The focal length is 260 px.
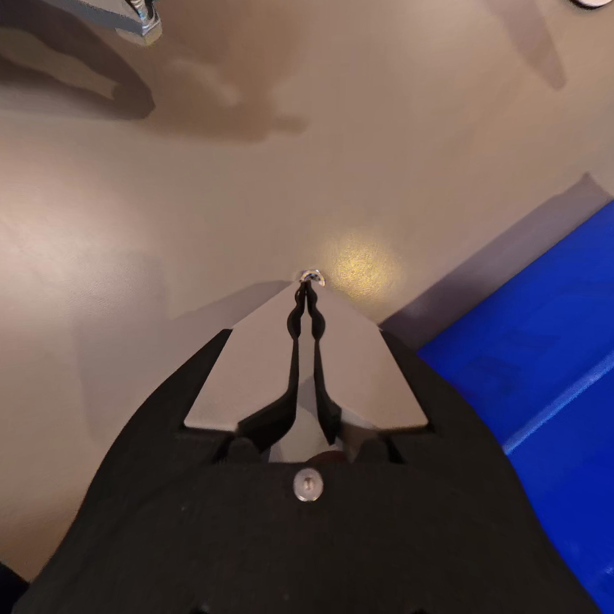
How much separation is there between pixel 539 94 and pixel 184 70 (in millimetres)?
245

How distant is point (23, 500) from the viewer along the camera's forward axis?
0.526 feet

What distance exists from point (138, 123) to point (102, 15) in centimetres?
6.7

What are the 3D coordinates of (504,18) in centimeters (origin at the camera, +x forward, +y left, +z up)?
(17.8, -13.7, 20.0)

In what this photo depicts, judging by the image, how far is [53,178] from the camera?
0.476 ft

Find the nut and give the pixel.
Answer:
(314, 276)

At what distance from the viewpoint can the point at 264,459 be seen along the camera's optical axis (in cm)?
17.2

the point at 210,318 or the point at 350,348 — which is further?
the point at 210,318

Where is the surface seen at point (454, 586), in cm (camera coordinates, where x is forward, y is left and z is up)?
(3.8, -2.2, -4.2)

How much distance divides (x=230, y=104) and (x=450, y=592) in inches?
8.42

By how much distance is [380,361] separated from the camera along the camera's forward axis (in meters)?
0.08

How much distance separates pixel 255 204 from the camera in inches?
6.49

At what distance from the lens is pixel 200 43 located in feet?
0.49

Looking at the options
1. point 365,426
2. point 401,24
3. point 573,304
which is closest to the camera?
point 365,426

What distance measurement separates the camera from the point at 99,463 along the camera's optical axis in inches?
6.52

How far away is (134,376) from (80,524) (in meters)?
0.14

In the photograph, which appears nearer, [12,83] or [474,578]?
[474,578]

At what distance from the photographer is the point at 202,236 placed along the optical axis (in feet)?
0.53

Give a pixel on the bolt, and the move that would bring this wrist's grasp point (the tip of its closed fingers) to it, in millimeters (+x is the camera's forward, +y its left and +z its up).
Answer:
(146, 19), offset (-56, 60, 93)
